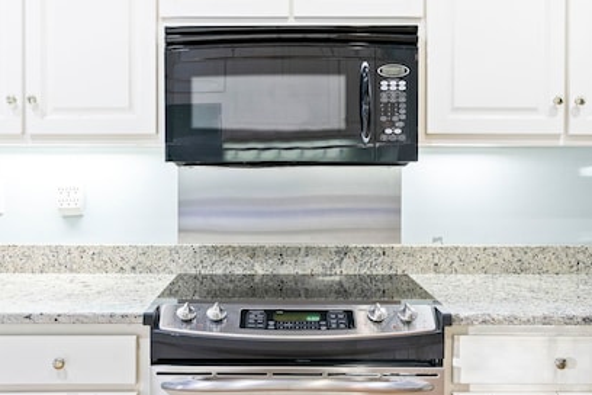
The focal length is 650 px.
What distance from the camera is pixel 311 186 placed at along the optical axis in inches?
86.6

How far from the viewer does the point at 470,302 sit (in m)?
1.79

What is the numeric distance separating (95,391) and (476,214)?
4.46ft

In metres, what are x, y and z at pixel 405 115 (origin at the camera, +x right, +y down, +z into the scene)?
(0.32, -0.24, 1.89)

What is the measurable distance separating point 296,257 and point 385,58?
735 mm

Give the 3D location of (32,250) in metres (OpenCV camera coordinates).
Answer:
(-0.90, 0.18, 2.19)

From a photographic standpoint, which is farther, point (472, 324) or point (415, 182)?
point (415, 182)

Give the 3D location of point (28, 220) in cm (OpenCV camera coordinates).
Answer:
(-93, 8, 222)

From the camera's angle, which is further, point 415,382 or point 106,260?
point 106,260

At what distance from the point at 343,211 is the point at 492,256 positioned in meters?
0.53

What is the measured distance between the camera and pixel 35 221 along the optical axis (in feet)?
7.28

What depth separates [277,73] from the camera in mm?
1880

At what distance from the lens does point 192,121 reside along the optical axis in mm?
1874

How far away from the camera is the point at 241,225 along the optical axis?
2195 millimetres

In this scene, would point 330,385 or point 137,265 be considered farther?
point 137,265

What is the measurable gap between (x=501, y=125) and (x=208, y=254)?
1035 mm

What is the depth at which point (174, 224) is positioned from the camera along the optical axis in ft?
7.33

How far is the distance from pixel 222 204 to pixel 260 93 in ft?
1.58

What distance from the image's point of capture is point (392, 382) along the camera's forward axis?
1.66m

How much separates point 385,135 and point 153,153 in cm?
83

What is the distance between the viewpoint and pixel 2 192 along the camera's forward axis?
2.21 meters
